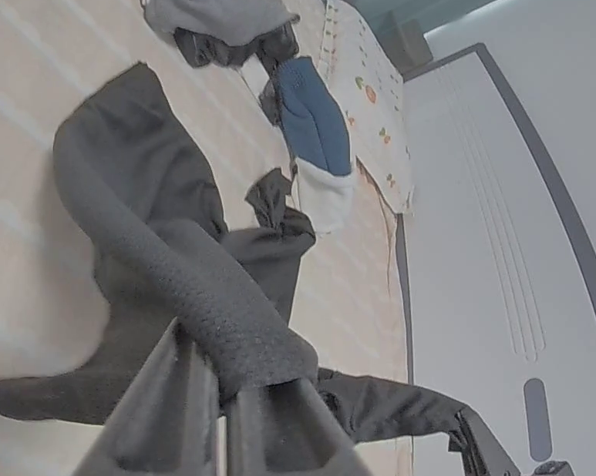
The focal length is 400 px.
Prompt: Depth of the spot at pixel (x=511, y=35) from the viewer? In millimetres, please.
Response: 1322 mm

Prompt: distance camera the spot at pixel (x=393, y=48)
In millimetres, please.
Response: 1539 mm

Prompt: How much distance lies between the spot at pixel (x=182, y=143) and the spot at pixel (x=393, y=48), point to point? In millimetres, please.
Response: 1413 mm

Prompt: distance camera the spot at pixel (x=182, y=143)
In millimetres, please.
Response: 416 mm

